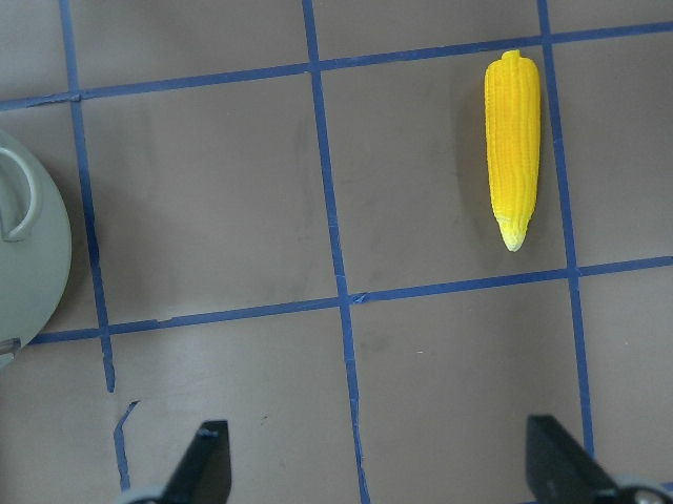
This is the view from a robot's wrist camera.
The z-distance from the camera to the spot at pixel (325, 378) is 498 mm.
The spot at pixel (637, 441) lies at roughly 505 mm from the camera.
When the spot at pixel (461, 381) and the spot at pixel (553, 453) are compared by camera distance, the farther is the spot at pixel (461, 381).
